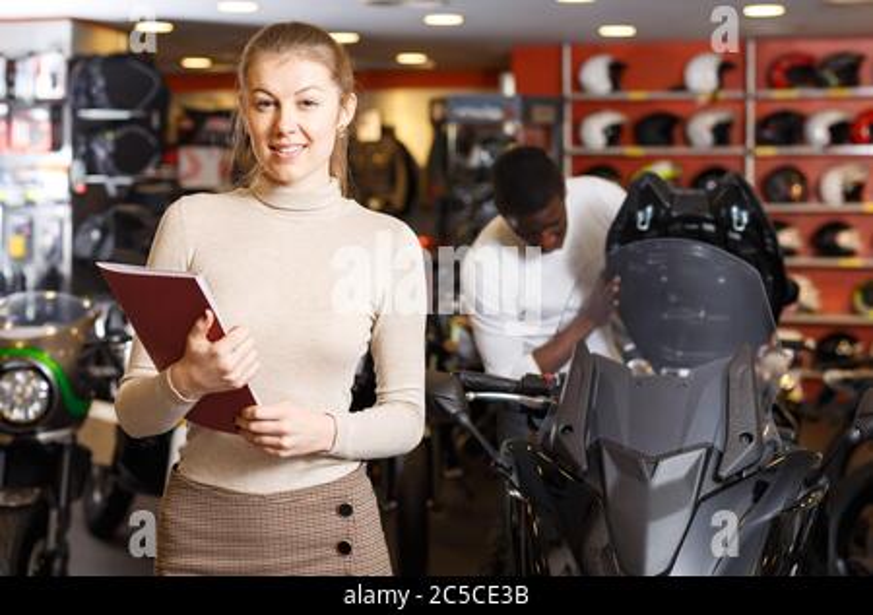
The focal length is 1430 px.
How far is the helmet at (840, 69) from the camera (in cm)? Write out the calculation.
Edges: (817, 68), (861, 68)
Real size ≈ 23.1 cm
Apparent size = 861 − 817 = 44 px
Distance from the camera = focal length × real size / apparent size = 1430 × 23.1 / 44 = 750.8 cm
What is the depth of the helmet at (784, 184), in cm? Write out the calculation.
Edges: (761, 184), (807, 184)
Real size ≈ 26.4 cm
Apparent size = 807 − 761 = 46 px
Distance from the camera = focal length × real size / apparent size = 1430 × 26.4 / 46 = 820.7 cm
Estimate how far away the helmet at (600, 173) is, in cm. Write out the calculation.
Edges: (583, 171), (620, 181)
Real size ≈ 21.6 cm
Apparent size = √((620 − 583)² + (181 − 171)²) = 38 px
Distance from the camera = focal length × real size / apparent size = 1430 × 21.6 / 38 = 812.8 cm
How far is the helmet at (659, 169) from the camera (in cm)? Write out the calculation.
Edges: (634, 173), (680, 174)
Real size ≈ 26.0 cm
Apparent size = √((680 − 634)² + (174 − 173)²) = 46 px
Distance from the camera = focal length × real size / apparent size = 1430 × 26.0 / 46 = 808.3 cm
